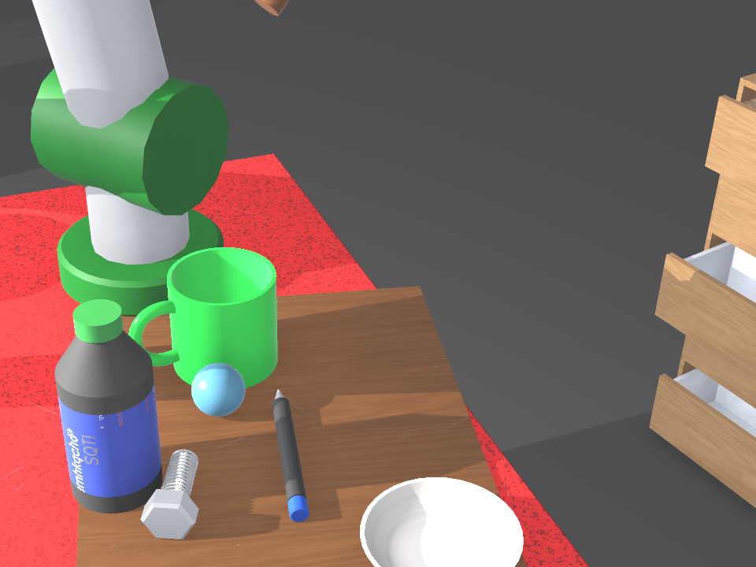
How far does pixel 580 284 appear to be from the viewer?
244.4cm

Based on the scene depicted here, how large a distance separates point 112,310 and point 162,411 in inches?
6.38

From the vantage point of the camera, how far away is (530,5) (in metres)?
3.866

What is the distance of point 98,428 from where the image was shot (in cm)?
75.1

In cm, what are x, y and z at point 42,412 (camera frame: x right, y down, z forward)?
(-25.2, 9.7, 88.3)

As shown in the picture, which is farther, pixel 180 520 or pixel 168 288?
pixel 168 288

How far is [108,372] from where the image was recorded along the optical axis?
29.11 inches

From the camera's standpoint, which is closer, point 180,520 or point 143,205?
point 180,520

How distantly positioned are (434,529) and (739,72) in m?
2.945

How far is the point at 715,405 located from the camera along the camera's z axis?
2099 millimetres

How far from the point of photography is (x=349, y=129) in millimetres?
3033

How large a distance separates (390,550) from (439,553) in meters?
0.031

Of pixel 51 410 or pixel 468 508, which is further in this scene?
pixel 51 410

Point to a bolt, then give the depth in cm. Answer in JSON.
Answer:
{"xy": [173, 499], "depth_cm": 76.1}

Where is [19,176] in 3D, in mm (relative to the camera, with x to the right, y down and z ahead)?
(-843, -253, 2766)

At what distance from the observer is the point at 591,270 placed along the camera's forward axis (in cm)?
249.2

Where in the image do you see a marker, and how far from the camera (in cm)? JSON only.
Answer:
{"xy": [290, 459], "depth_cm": 82.4}

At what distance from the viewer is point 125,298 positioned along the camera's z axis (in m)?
0.973

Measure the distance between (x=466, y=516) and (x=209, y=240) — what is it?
0.369 meters
